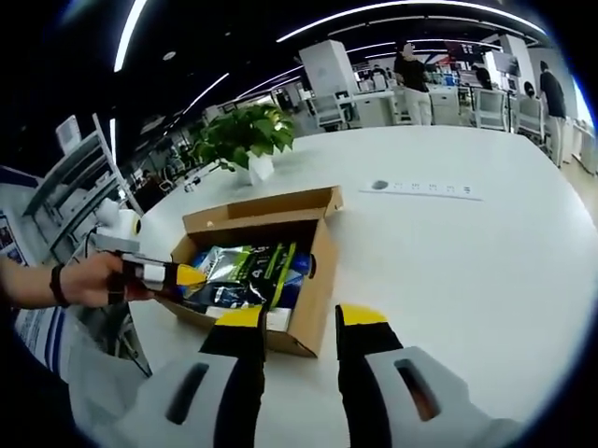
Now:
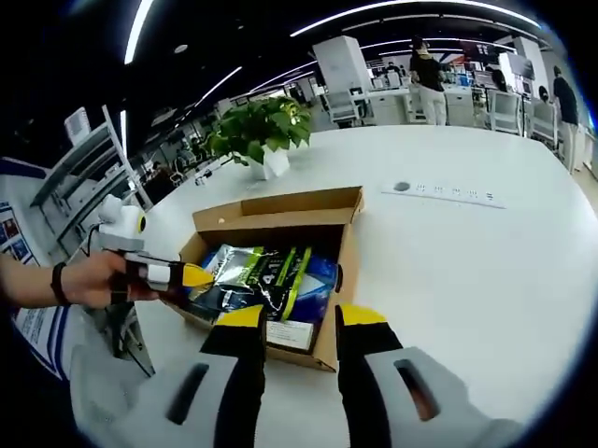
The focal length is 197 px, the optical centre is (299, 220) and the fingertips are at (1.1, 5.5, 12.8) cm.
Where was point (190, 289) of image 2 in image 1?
[184, 288]
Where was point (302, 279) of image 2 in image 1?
[287, 272]
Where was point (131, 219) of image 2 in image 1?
[127, 222]
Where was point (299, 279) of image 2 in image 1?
[285, 272]
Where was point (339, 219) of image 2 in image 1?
[315, 216]
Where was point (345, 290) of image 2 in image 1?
[320, 278]
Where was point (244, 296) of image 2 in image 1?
[235, 291]
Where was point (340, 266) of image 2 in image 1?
[313, 256]
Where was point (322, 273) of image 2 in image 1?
[301, 265]
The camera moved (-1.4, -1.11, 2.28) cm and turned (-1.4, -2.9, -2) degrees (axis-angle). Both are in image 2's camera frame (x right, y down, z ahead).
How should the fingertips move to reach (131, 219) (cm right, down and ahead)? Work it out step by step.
In image 1: (127, 222)
Lens distortion: too large to triangulate
Estimated depth ≈ 19.9 cm
Right of the camera ≈ -23.4 cm
Down from the camera ≈ -0.1 cm
Offset = (right, down, depth) − fingertips = (-23.4, -0.1, 19.9) − (1.1, 5.5, 12.8) = (-24.5, -5.6, 7.1) cm
If I closed now, would that point be between the fingertips? no
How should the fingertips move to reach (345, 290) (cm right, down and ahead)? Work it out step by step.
In image 1: (320, 278)
Lens distortion: too large to triangulate
Estimated depth ≈ 19.2 cm
Right of the camera ≈ 4.7 cm
Down from the camera ≈ 7.3 cm
Offset = (right, down, depth) − fingertips = (4.7, 7.3, 19.2) − (1.1, 5.5, 12.8) = (3.6, 1.8, 6.4) cm
If I closed now, would that point be between the fingertips? no
